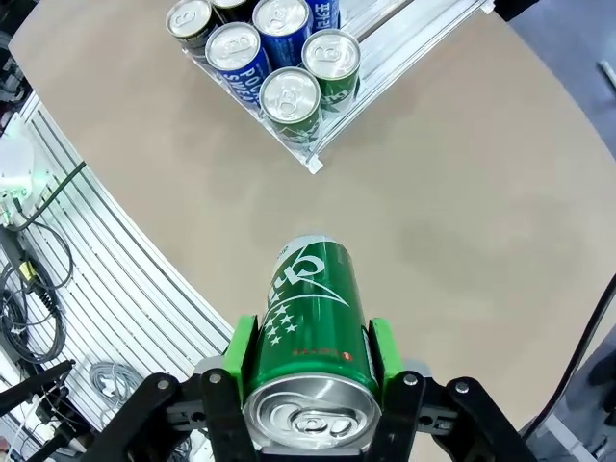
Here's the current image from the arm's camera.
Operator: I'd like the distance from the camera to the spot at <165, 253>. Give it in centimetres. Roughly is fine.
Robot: The spot at <165, 253> sits about 44 cm away.
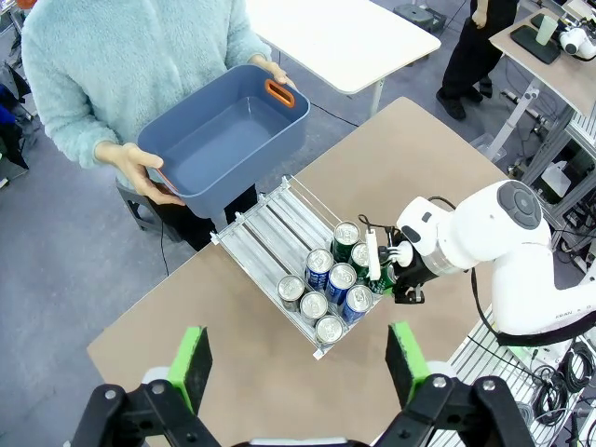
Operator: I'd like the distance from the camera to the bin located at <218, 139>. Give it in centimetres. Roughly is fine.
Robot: The bin located at <218, 139> sits about 65 cm away.
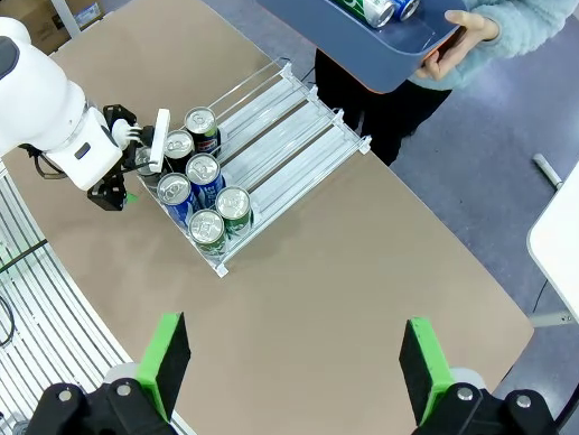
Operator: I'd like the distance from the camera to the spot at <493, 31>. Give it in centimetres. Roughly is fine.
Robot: The spot at <493, 31> sits about 52 cm away.
